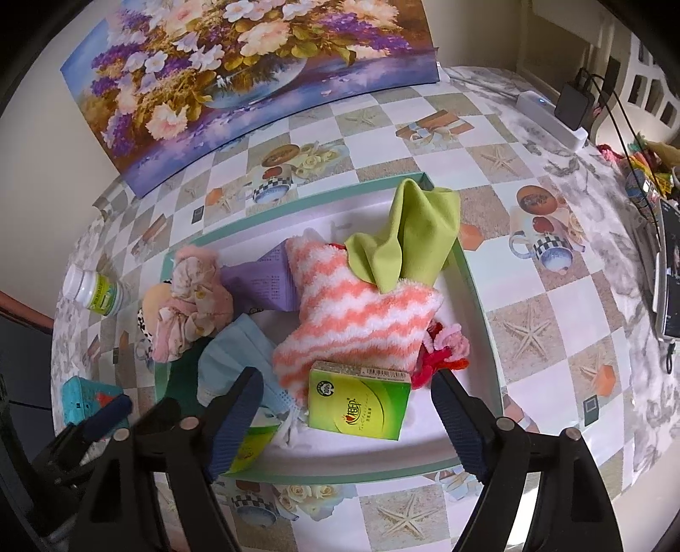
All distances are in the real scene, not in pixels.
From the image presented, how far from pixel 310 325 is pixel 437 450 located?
0.437 feet

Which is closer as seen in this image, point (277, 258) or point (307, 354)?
point (307, 354)

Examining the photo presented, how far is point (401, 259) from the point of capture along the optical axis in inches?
5.96

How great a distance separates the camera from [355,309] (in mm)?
150

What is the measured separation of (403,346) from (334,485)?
0.423 feet

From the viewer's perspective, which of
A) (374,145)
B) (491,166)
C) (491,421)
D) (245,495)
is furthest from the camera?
(374,145)

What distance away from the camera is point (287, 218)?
0.787 feet

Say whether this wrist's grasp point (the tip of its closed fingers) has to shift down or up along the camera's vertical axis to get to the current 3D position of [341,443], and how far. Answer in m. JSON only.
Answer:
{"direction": "down", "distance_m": 0.075}

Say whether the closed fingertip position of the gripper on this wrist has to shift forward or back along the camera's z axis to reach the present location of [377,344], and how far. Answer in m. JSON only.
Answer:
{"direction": "forward", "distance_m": 0.030}

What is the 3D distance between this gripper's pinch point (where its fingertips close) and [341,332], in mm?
28

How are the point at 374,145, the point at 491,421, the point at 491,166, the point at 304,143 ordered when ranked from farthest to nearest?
the point at 304,143
the point at 374,145
the point at 491,166
the point at 491,421

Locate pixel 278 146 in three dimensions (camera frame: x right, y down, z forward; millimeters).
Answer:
(-89, -207, 302)

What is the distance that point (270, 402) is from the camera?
17.1 centimetres

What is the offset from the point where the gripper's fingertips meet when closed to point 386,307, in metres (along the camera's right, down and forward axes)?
(0.024, -0.032, 0.022)

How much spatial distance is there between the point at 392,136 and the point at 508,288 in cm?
21.6

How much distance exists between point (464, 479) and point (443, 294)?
0.15 metres

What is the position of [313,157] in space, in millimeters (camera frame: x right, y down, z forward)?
(-38, -170, 278)

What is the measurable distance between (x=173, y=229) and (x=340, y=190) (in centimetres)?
25.6

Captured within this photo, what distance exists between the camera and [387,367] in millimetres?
166

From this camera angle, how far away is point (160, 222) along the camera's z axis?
0.32m

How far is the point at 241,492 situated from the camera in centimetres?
18.0

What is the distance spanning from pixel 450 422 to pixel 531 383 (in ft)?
0.44

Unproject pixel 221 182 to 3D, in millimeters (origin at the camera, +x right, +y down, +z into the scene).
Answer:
(-171, -163, 307)

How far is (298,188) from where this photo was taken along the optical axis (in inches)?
10.54

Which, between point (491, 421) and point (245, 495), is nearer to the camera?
point (491, 421)

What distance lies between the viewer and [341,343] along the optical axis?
0.15m

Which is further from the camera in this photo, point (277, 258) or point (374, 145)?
point (374, 145)
